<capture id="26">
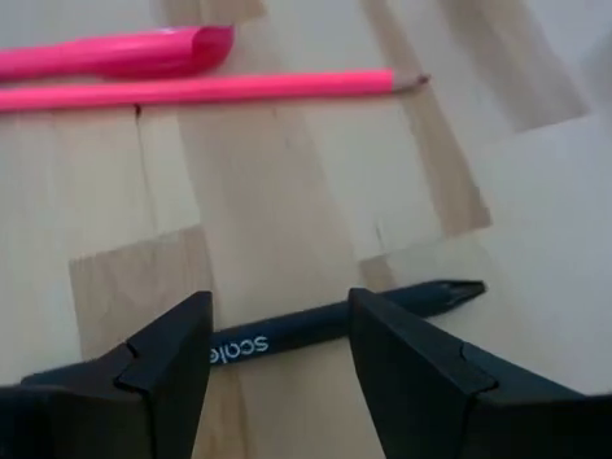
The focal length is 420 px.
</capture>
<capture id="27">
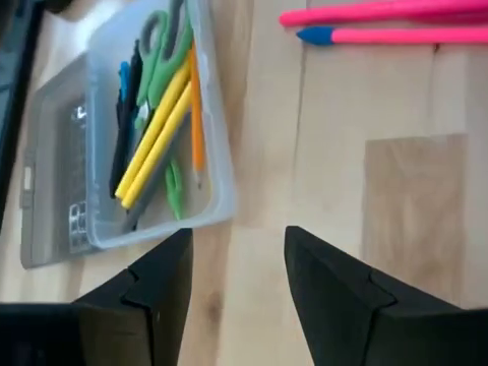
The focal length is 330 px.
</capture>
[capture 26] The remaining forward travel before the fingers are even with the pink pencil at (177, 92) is 5.9 centimeters.
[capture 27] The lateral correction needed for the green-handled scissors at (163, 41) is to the left.
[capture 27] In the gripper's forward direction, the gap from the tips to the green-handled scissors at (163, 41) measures 20.3 centimeters.
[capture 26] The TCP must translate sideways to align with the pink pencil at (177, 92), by 3.4 centimeters to the left.
